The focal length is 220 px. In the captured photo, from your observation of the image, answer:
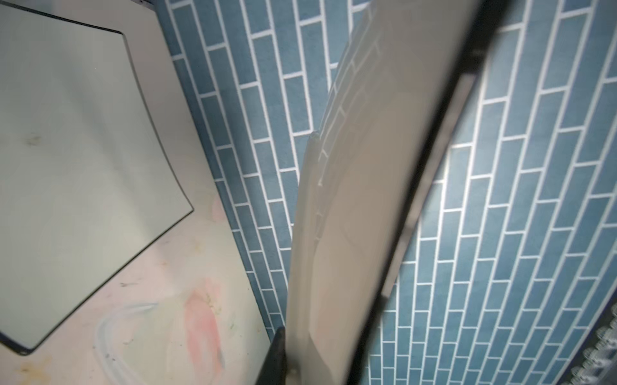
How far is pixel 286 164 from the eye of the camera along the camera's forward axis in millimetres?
447

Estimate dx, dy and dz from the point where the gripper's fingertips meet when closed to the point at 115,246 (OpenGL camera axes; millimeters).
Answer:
(-204, 14, -146)

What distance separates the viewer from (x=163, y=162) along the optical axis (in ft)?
1.048

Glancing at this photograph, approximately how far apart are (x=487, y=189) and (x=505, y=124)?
0.368 feet

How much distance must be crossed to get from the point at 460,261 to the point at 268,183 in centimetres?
46.8

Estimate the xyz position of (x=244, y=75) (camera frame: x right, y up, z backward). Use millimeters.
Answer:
(-100, 225, -385)

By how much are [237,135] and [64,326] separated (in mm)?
348

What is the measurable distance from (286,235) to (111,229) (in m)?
0.335

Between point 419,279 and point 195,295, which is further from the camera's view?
point 419,279

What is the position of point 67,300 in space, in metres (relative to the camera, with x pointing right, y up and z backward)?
(-0.209, -0.075, -0.194)

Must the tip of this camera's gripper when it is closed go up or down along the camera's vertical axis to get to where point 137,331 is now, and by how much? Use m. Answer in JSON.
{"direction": "down", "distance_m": 0.083}

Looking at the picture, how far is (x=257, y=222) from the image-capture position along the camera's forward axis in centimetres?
51.6

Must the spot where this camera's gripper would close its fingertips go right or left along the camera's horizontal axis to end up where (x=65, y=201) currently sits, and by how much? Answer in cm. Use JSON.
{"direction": "left", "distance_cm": 21.7}

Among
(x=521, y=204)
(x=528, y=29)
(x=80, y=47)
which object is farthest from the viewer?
(x=521, y=204)

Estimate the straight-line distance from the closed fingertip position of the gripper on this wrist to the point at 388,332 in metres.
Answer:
0.655

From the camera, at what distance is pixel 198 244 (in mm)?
379

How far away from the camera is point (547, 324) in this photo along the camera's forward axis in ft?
1.775

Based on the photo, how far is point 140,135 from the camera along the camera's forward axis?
286 millimetres

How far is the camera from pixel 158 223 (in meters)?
0.301

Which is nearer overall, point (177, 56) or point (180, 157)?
point (180, 157)

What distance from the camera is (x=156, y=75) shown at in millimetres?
323

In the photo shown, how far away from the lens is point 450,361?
64.9cm

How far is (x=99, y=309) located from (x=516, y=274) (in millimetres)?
749

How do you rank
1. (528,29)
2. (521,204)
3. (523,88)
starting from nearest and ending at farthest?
(528,29)
(523,88)
(521,204)

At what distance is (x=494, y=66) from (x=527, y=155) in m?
0.165

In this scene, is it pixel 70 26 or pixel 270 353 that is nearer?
pixel 270 353

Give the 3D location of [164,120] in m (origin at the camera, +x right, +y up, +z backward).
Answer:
(-0.207, 0.128, -0.329)
